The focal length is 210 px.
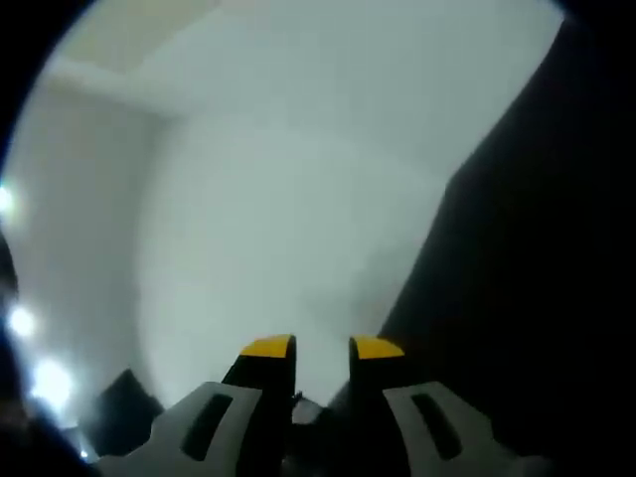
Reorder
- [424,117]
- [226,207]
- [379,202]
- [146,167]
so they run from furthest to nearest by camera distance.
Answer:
[146,167]
[226,207]
[379,202]
[424,117]

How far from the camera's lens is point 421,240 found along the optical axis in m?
0.529

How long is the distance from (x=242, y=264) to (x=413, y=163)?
636 mm

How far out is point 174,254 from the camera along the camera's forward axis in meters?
0.846

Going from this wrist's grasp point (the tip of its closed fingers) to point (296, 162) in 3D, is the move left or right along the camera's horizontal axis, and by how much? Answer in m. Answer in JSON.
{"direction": "left", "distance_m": 0.086}

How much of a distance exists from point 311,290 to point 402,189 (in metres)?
0.403

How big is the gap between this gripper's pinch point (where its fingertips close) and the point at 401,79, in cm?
32.5

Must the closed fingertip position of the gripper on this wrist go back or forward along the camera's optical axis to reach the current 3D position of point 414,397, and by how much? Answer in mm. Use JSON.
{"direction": "back", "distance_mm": 78}

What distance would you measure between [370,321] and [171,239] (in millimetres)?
957

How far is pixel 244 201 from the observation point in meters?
0.703

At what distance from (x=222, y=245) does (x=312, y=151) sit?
0.476 meters

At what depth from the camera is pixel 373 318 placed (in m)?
0.576

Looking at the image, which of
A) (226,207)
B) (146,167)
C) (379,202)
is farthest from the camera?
(146,167)

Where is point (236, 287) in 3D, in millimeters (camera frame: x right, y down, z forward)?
(-311, 179, 721)

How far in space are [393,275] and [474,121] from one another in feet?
1.450

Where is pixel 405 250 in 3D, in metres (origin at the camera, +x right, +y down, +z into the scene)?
(0.236, 0.031, 0.545)

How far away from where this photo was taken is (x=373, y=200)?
0.569 metres

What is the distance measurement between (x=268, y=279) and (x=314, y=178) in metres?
0.360

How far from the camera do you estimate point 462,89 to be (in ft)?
0.594

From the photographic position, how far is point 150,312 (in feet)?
3.186

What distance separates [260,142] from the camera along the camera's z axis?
2.233 feet

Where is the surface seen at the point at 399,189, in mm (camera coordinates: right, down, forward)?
(222, -139, 543)

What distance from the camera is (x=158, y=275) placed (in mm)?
908

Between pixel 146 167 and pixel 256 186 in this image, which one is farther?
pixel 146 167

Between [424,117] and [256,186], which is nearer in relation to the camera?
[424,117]

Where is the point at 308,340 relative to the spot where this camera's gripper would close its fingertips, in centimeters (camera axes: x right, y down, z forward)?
(-4.9, 27.9, 51.1)
